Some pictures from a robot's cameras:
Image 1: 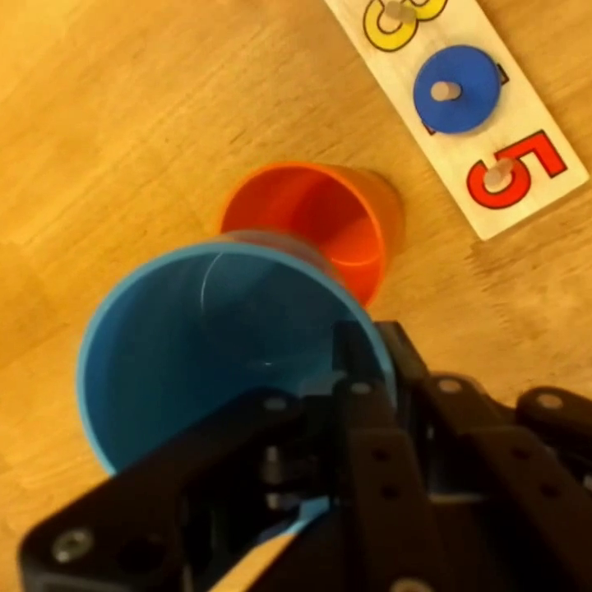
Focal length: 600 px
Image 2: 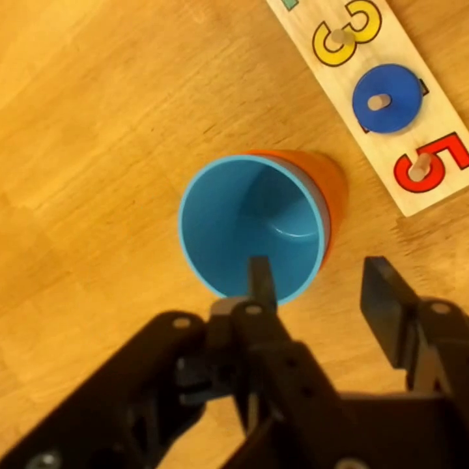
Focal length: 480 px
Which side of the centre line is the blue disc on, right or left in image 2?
right
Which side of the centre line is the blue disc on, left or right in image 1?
right
